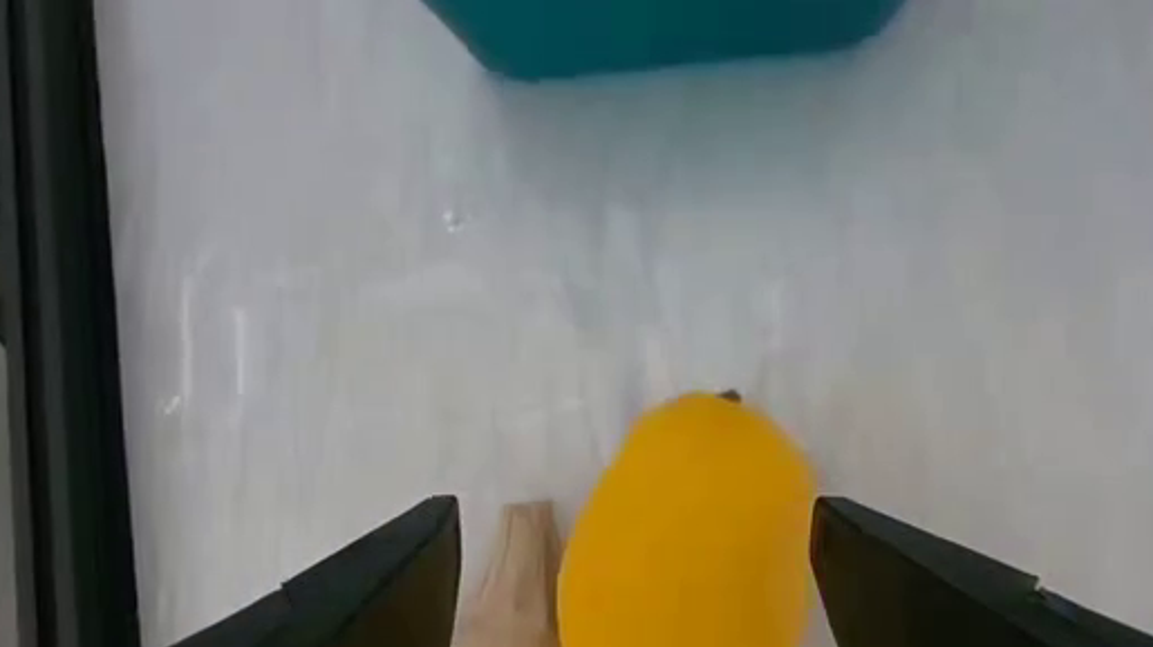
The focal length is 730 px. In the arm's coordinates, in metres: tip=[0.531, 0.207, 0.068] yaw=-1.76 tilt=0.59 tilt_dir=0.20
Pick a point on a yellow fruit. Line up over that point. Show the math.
Yellow fruit: at (686, 569)
Going straight down, the gripper lands at: (667, 539)
Gap right in the picture ≈ 0.003 m
Gap up in the picture ≈ -0.006 m
Picture right, in the arm's axes = (cos(yaw), sin(yaw)) = (cos(-1.76), sin(-1.76)) = (-0.188, -0.982)
Picture up, in the arm's axes = (-sin(yaw), cos(yaw)) = (0.982, -0.188)
Move = gap right · picture right + gap up · picture up = 0.003 · (-0.188, -0.982) + (-0.006) · (0.982, -0.188) = (-0.006, -0.002) m
Goal = tip + move = (0.531, 0.207) + (-0.006, -0.002) = (0.525, 0.205) m
Distance to move = √((-0.006)² + (-0.002)²) = 0.006 m
Lined up before moving (within 0.02 m)? 0.006 < 0.02, so yes
